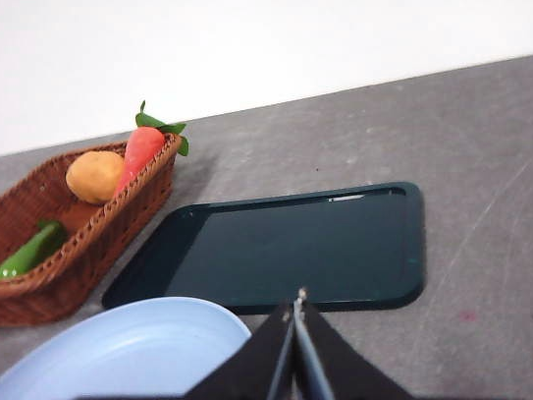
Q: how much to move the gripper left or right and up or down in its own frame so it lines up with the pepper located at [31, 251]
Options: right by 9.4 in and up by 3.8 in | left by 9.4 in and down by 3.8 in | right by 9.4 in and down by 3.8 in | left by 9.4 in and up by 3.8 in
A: left by 9.4 in and down by 3.8 in
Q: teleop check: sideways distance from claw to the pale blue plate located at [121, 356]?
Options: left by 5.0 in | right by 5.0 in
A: left by 5.0 in
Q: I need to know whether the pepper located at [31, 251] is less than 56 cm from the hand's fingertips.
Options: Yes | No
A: Yes
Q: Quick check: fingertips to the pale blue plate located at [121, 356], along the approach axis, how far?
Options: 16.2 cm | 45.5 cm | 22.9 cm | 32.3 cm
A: 16.2 cm
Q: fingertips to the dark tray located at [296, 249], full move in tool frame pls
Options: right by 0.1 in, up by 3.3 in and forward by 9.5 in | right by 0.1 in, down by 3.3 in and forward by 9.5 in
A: right by 0.1 in, down by 3.3 in and forward by 9.5 in
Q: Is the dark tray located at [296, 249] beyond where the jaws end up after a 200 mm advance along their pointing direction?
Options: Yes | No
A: Yes
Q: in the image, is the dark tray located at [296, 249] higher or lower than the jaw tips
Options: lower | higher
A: higher
